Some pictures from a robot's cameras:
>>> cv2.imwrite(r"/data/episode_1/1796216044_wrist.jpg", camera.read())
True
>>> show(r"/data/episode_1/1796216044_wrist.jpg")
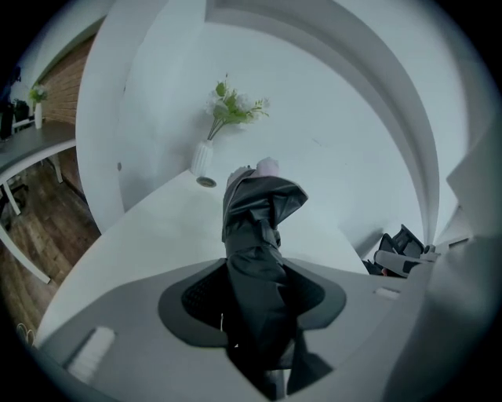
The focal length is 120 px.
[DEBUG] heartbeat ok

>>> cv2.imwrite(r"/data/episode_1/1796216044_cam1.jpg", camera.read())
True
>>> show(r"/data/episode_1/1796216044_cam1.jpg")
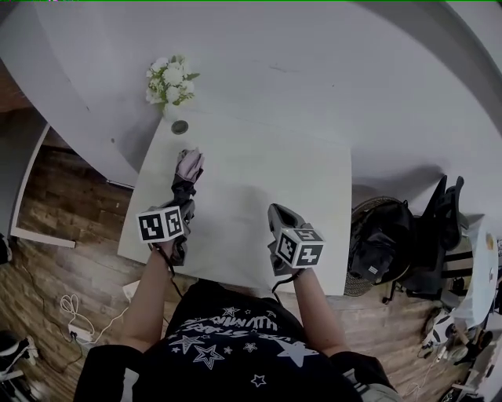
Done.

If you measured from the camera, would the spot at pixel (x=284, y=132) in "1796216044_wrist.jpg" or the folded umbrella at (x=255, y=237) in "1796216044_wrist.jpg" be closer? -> folded umbrella at (x=255, y=237) in "1796216044_wrist.jpg"
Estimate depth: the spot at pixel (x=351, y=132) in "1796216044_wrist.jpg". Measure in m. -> 0.347
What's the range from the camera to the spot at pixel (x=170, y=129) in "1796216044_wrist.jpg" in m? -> 0.353
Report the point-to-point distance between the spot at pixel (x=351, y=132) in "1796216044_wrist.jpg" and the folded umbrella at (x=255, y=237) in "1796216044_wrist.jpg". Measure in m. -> 0.555
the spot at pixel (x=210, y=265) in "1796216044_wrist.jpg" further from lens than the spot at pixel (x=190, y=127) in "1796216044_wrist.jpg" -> No
